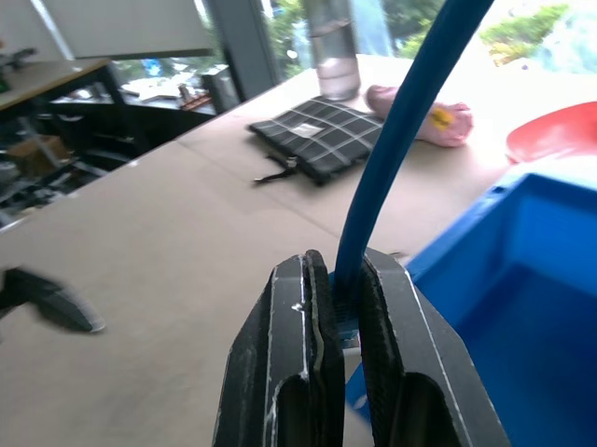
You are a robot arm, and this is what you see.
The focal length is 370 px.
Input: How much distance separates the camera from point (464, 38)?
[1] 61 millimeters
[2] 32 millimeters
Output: [1] 61 millimeters
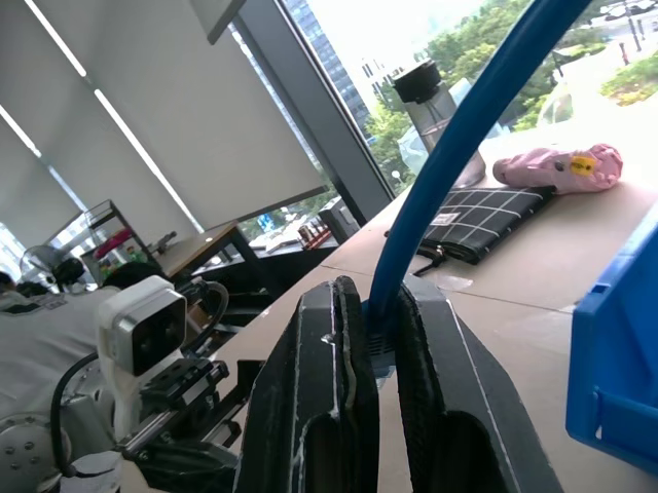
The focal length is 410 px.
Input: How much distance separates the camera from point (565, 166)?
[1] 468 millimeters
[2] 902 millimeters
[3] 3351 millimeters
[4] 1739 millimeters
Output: [1] 468 millimeters
